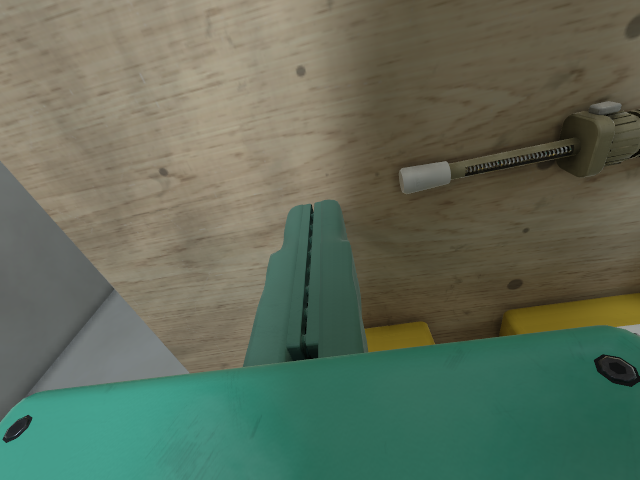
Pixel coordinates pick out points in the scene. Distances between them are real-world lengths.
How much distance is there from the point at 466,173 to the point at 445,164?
0.017 m

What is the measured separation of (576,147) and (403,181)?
0.347 ft

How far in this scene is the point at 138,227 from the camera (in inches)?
9.55

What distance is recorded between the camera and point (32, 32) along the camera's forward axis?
165 millimetres

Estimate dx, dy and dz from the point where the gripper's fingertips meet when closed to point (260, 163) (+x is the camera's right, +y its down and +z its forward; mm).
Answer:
(-43, -37, 64)

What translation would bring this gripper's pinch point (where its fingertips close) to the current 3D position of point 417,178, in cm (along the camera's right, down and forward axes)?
(6.4, -2.2, 4.2)

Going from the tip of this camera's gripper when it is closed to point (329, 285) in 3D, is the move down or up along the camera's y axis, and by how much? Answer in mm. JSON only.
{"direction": "down", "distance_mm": 31}

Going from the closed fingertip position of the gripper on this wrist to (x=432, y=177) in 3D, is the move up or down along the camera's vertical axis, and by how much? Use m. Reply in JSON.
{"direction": "up", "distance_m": 0.022}

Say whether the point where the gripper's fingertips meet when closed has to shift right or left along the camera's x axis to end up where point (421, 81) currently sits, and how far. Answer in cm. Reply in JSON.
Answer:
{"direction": "right", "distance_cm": 6.3}

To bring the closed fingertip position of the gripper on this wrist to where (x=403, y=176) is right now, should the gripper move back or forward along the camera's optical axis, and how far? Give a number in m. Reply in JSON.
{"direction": "forward", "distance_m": 0.044}

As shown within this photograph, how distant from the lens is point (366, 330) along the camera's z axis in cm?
31.0

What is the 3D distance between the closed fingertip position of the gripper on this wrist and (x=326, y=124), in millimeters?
76

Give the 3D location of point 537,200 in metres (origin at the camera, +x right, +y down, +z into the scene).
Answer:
(0.168, -0.031, 0.223)

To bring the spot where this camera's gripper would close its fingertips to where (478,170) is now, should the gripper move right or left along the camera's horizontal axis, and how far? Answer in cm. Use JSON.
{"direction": "right", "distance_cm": 10.4}

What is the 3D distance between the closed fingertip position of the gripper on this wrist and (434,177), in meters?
0.088

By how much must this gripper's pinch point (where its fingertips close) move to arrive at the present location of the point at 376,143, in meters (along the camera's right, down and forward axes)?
(0.040, -0.048, 0.054)

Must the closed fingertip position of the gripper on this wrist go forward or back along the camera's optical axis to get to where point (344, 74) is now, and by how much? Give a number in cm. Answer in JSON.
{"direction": "forward", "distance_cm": 3.0}

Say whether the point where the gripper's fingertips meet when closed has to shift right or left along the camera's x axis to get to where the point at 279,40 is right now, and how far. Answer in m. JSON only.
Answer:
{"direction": "left", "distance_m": 0.023}

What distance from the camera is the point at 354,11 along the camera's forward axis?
158 mm
